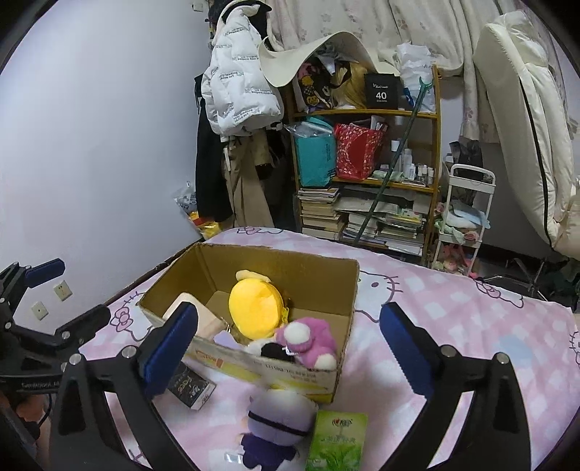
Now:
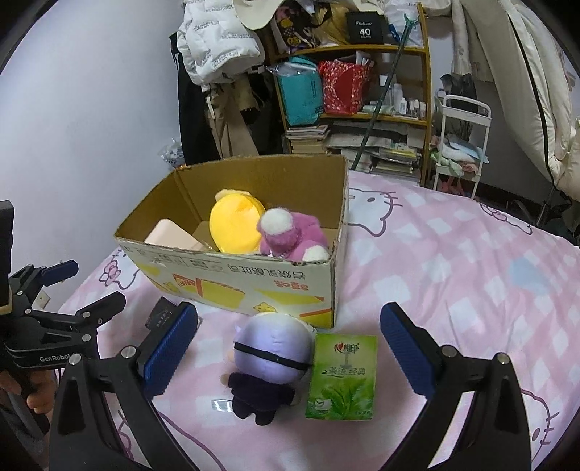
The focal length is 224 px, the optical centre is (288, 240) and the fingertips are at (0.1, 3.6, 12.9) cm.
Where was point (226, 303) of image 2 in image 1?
[241, 377]
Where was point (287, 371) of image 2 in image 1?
[292, 437]
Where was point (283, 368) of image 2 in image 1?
[289, 435]
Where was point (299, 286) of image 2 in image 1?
[310, 380]
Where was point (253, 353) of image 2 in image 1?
[265, 422]
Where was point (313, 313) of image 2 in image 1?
[317, 394]
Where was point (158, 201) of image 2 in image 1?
[179, 274]
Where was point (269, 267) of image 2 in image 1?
[288, 368]
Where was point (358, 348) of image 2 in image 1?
[351, 423]
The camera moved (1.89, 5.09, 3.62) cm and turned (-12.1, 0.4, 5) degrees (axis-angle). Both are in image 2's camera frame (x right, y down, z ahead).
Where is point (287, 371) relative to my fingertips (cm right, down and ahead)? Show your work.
Same point in image 1: (292, 437)
Lens distortion: too large to triangulate
Estimated depth ≈ 15.7 cm
Right of the camera ≈ -0.1 cm
Down from the camera ≈ 10.4 cm
Offset = (right, down, depth) − fingertips = (-0.1, 10.4, 15.7) − (0.1, 3.6, 12.9) = (-0.2, 6.8, 2.8) cm
Is that point where the fingertips would close? no
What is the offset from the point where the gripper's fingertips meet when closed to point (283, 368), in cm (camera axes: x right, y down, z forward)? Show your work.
Same point in image 1: (289, 435)
Lens distortion: too large to triangulate
Estimated depth ≈ 15.6 cm
Right of the camera ≈ -0.4 cm
Down from the camera ≈ 10.1 cm
Offset = (right, down, depth) − fingertips = (-0.4, 10.1, 15.6) − (0.1, 3.6, 12.9) = (-0.5, 6.5, 2.7) cm
Is that point where the fingertips would close? no
